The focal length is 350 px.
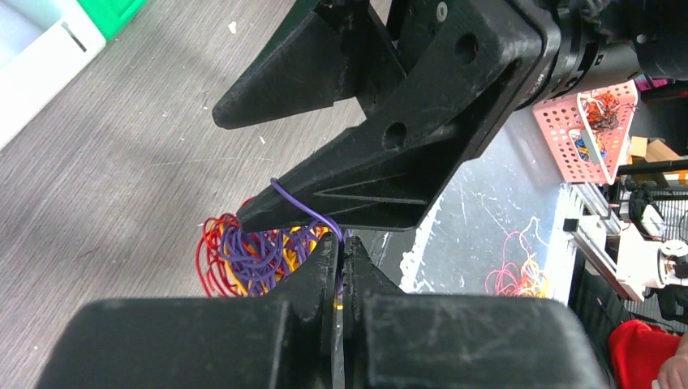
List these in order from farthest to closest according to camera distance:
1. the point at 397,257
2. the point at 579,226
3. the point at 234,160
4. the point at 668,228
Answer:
the point at 668,228, the point at 579,226, the point at 397,257, the point at 234,160

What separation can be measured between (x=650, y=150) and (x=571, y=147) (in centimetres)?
366.6

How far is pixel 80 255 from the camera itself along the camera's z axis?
0.247 metres

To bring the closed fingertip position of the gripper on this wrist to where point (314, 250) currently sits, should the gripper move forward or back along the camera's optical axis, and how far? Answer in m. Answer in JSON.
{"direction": "back", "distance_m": 0.031}

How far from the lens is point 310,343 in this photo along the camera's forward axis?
50 millimetres

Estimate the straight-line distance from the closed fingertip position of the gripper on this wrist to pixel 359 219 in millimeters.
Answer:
17

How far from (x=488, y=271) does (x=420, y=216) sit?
44.6cm

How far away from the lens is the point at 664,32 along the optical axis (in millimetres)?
121

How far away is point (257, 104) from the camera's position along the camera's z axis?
0.572 feet

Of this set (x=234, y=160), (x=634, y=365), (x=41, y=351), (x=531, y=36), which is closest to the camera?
(x=531, y=36)

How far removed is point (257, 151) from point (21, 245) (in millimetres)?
183

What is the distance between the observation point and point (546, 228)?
2.215ft

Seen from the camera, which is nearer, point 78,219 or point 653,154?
point 78,219

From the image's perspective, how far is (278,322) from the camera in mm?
36

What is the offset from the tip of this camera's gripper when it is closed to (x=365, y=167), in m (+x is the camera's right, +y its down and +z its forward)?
(0.010, -0.028, -0.024)

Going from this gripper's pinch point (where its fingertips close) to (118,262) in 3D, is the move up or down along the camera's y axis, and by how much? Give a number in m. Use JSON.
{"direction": "down", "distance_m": 0.031}

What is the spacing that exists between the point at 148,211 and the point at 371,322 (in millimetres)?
286

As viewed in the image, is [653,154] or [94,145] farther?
[653,154]

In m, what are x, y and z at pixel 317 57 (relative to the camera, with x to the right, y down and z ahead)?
(-0.012, -0.066, 0.165)

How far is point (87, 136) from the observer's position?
0.828 feet

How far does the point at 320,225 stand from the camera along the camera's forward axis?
167 mm

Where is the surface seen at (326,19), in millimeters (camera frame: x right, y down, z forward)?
(-7, -77, 151)

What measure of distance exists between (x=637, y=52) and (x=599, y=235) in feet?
2.880

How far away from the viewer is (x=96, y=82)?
257 millimetres

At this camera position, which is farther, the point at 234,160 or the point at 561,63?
the point at 234,160

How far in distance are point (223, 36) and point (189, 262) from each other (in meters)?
0.203

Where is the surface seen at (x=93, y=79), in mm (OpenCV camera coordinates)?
(-184, -86, 256)
